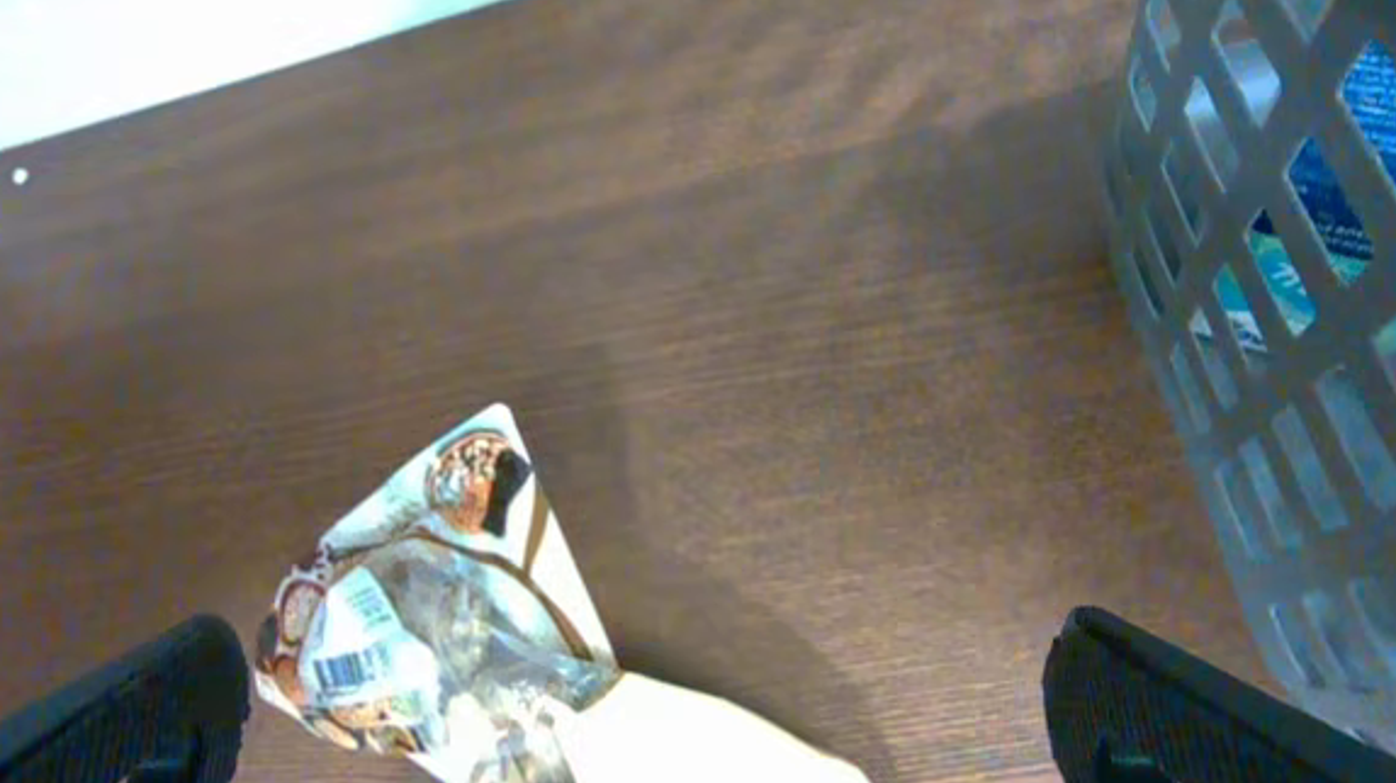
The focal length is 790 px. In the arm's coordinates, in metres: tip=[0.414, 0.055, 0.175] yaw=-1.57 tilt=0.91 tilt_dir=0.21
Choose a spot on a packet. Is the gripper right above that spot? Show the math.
Packet: pixel (434, 645)
Spot straight below the gripper: (803, 708)
Offset right in the image ≈ -0.111 m
Offset up in the image ≈ 0.017 m
Image right, in the arm's axes = (cos(yaw), sin(yaw)) = (cos(-1.57), sin(-1.57)) = (0.001, -1.000)
Image up, in the arm's axes = (-sin(yaw), cos(yaw)) = (1.000, 0.001)
Move = offset right · image right + offset up · image up = -0.111 · (0.001, -1.000) + 0.017 · (1.000, 0.001) = (0.017, 0.111) m
New position = tip + move = (0.414, 0.055) + (0.017, 0.111) = (0.431, 0.166) m
Distance to move = √(0.017² + 0.111²) = 0.112 m
Lined up (within 0.02 m)? 0.112 ≥ 0.02, so no
